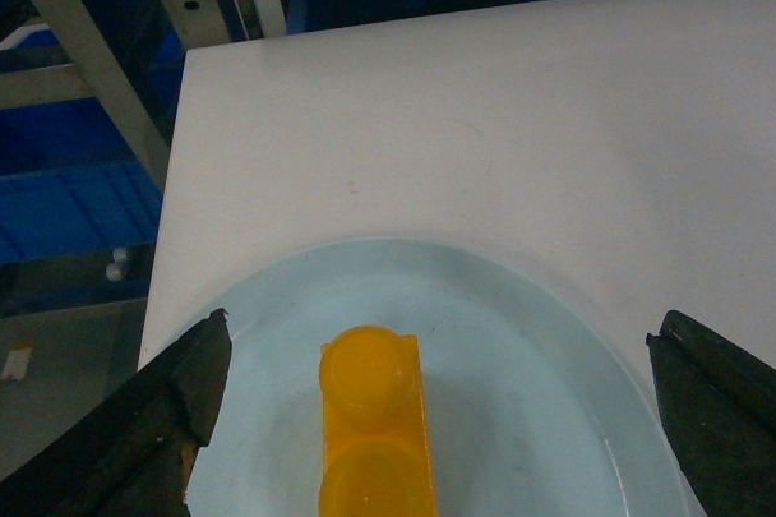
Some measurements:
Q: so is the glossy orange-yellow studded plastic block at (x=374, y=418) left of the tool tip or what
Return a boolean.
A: true
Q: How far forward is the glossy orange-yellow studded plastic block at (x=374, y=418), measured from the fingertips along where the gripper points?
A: 1.5 cm
